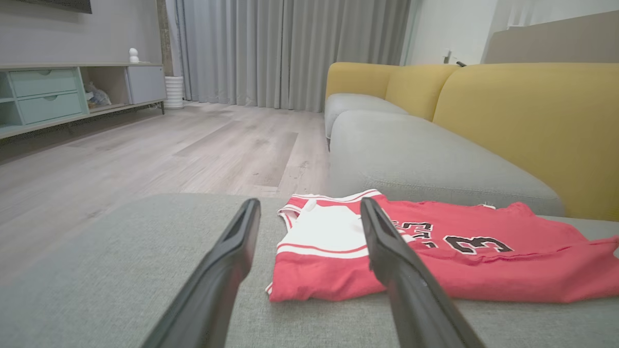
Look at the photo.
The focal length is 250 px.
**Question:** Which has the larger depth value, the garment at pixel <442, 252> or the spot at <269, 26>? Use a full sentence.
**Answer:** Of the garment at pixel <442, 252> and the spot at <269, 26>, the camera is farther from the spot at <269, 26>.

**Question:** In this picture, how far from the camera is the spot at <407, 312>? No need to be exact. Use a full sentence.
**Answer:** Relative to the camera, the spot at <407, 312> sits at a depth of 6 cm.

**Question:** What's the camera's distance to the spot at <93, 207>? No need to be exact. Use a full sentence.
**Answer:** The camera is separated from the spot at <93, 207> by 98 cm.

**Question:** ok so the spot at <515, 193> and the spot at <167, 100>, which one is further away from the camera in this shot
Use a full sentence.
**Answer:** Of the spot at <515, 193> and the spot at <167, 100>, the more remote from the camera is the spot at <167, 100>.

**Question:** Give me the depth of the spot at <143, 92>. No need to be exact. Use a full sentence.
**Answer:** The spot at <143, 92> is at a depth of 229 cm.

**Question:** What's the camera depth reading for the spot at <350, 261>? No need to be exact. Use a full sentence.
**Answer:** The range from the camera to the spot at <350, 261> is 24 cm.

